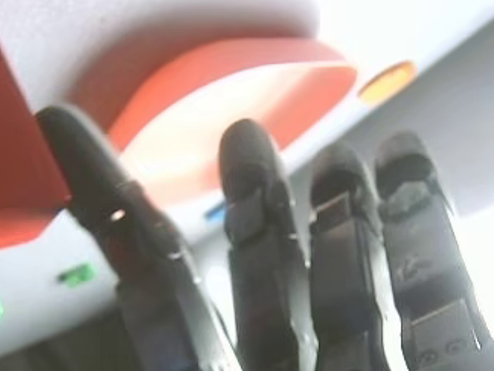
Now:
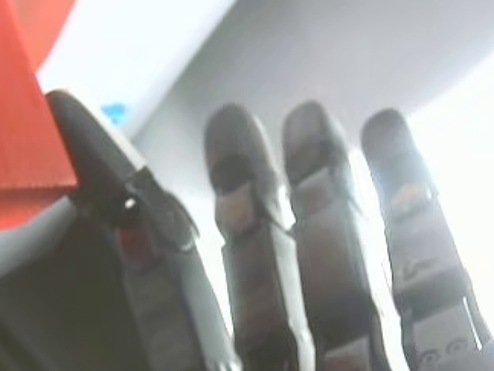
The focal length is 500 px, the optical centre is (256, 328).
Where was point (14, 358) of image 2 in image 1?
out of view
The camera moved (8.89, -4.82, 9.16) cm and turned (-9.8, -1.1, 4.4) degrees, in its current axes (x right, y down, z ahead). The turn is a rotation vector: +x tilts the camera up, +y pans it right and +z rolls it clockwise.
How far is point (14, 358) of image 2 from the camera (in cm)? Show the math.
Match in image 1: out of view, so can't triangulate
Estimated depth ≈ 77.8 cm
